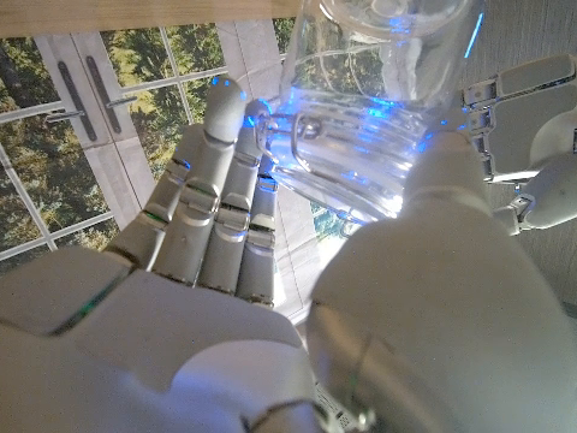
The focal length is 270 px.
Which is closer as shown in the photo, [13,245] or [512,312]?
[512,312]

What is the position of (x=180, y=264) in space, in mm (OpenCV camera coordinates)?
(-36, 15, 85)

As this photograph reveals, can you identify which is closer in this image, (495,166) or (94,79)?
(495,166)

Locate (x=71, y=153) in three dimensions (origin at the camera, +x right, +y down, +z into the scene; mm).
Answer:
(-407, -110, 463)

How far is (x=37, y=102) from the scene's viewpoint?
1.397ft

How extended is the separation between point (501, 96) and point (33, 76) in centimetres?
65.2

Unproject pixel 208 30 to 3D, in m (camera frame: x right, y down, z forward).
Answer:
(-0.176, -0.371, 0.578)

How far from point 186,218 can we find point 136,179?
531 mm

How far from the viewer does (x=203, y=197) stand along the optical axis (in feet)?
0.323

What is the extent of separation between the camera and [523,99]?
256 millimetres

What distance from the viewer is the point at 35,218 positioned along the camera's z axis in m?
0.448

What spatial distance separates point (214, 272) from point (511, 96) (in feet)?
0.965

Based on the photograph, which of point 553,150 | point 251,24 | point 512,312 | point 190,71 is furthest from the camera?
point 251,24

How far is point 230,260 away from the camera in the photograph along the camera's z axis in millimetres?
102

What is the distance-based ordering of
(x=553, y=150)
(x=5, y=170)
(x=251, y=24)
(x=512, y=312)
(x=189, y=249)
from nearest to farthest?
(x=512, y=312) → (x=189, y=249) → (x=553, y=150) → (x=5, y=170) → (x=251, y=24)

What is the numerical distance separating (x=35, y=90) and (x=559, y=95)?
684 millimetres

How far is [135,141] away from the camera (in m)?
0.523

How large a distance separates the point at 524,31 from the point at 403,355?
190.0 centimetres

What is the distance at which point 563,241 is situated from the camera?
62.23 inches

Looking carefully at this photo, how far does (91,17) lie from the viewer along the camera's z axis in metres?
0.409

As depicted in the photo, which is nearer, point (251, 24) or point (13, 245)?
point (13, 245)

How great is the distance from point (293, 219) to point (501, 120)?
1.808 ft

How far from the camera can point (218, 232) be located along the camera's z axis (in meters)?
0.104
